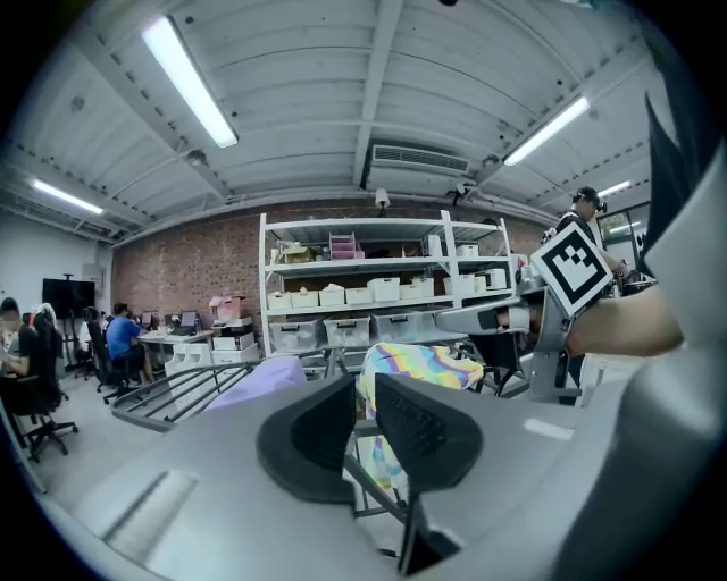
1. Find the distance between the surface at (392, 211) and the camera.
7.8 feet
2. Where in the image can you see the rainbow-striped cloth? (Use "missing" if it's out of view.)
(415, 363)
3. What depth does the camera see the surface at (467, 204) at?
8.2 feet
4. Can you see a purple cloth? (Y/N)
Y
